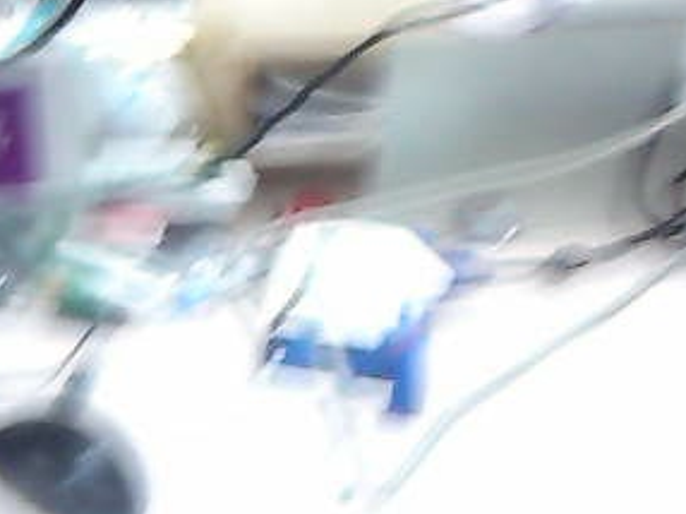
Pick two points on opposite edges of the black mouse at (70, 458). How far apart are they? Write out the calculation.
Actual size ≈ 4.8 cm
Endpoints: (39, 507), (92, 427)
Apparent size = √((92 − 39)² + (507 − 427)²) = 96 px
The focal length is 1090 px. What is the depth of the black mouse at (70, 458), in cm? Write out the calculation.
Distance from the camera = focal length × actual size ÷ apparent size = 1090 × 4.8 ÷ 96 = 54.5 cm
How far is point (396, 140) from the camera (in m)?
0.756
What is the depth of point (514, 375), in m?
0.660
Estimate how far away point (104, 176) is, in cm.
74.9
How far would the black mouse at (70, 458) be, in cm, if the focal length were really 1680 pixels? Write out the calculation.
Distance from the camera = focal length × actual size ÷ apparent size = 1680 × 4.8 ÷ 96 = 84.0 cm
